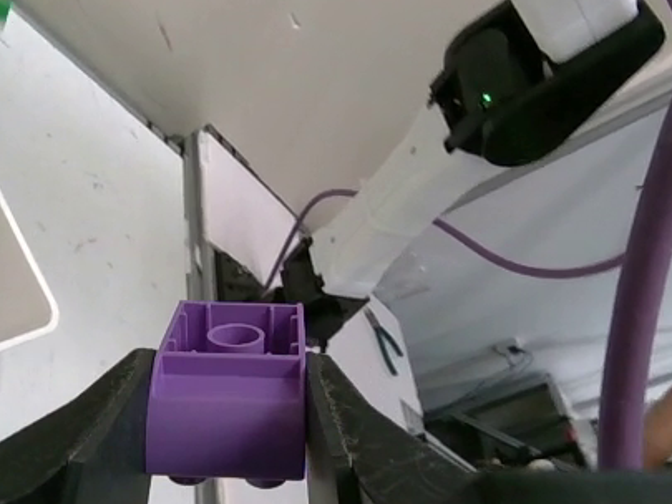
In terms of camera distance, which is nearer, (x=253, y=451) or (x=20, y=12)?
(x=253, y=451)

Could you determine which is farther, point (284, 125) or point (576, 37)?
point (284, 125)

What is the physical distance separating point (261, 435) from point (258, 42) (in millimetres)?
719

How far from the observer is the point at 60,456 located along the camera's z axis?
0.264 feet

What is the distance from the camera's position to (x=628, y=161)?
118.7 cm

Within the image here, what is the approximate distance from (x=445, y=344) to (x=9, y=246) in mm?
1797

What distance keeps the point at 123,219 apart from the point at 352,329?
51.3 centimetres

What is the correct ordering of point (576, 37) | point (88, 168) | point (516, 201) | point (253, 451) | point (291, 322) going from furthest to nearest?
point (516, 201), point (88, 168), point (576, 37), point (291, 322), point (253, 451)

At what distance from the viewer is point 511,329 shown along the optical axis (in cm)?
206.7

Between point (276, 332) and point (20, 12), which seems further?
point (20, 12)

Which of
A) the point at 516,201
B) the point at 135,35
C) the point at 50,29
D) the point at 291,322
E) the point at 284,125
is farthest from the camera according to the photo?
the point at 516,201

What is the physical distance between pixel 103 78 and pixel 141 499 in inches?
27.71

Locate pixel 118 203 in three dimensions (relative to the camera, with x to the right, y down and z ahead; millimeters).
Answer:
(-209, -47, 610)

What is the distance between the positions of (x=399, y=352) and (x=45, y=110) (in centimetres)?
79.8

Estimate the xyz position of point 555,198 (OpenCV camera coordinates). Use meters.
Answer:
(0.392, -0.096, 1.245)

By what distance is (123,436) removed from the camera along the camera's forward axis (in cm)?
10.5

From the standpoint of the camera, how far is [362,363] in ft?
3.31

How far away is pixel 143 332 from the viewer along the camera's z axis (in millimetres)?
555

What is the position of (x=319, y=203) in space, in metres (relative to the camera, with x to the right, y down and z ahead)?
(-0.027, -0.073, 0.999)

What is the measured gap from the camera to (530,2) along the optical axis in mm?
399

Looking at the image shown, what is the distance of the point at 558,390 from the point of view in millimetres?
2633

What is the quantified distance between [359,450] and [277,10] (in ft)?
2.42

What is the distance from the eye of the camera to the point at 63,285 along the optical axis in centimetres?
48.9
